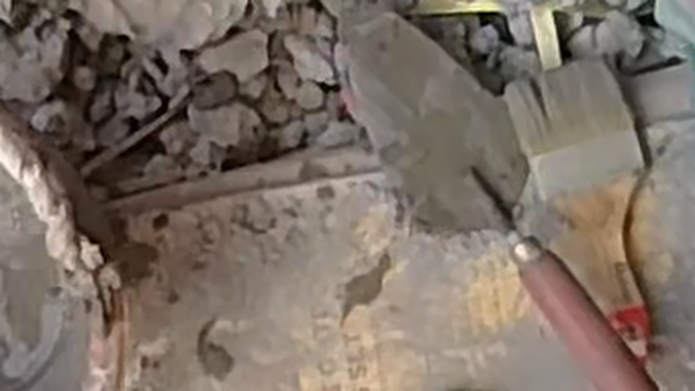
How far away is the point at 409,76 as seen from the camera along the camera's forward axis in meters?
0.833

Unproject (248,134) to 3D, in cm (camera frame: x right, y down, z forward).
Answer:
(-6.6, -4.1, 86.2)

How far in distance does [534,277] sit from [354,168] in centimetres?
13.5

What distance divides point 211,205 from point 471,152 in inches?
6.77

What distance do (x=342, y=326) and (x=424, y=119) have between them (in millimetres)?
147

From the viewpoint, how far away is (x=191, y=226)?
2.745ft

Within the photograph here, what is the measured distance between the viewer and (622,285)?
2.832ft

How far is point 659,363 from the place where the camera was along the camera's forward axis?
88.4 cm

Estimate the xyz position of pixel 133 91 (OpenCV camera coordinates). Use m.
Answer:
(-0.137, -0.067, 0.830)

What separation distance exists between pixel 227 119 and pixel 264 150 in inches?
1.81

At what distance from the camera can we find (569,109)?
84.2 cm

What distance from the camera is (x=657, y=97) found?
87.6 cm

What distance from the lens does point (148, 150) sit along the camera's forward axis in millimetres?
848

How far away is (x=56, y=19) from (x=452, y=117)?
10.13 inches

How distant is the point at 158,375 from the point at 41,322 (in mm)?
86

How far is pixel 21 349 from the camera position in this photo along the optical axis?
818 millimetres

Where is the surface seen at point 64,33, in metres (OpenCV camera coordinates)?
(-0.170, -0.097, 0.780)

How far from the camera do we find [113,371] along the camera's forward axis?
66.8 centimetres
